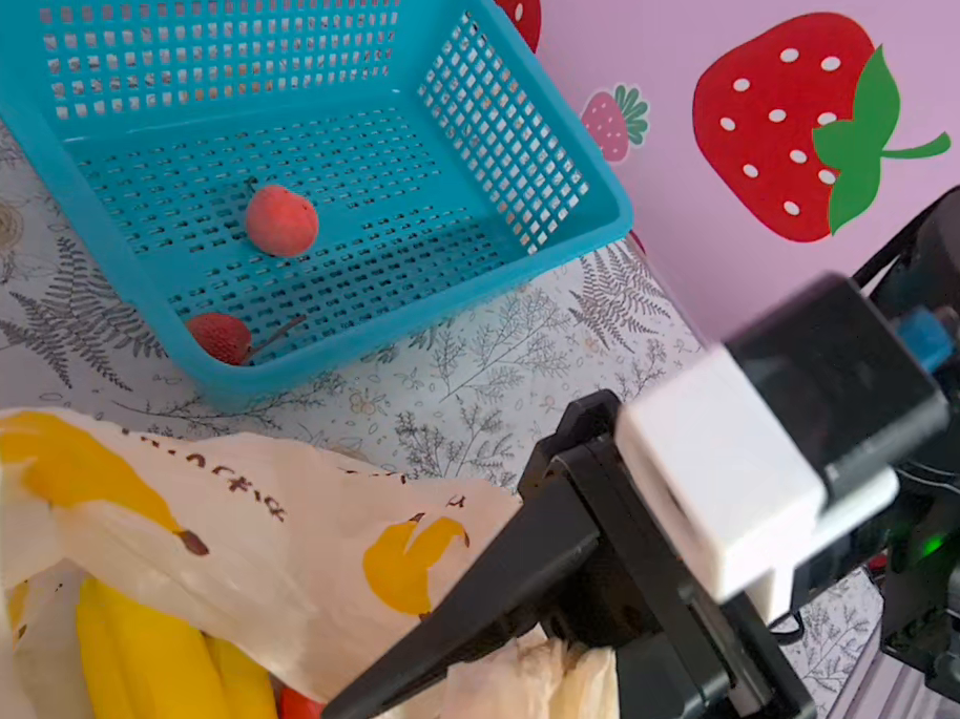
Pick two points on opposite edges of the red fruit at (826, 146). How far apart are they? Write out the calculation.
True size ≈ 16.8 cm
Edges: (749, 42), (869, 204)
Apparent size = √((869 - 749)² + (204 - 42)²) = 202 px
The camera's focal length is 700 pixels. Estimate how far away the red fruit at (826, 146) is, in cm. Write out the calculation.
Distance = focal length · true size / apparent size = 700 · 16.8 / 202 = 58.2 cm
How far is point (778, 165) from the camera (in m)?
0.64
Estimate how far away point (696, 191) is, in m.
0.70
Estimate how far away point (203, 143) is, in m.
0.49
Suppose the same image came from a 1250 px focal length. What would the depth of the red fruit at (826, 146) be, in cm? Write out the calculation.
Distance = focal length · true size / apparent size = 1250 · 16.8 / 202 = 104.0 cm
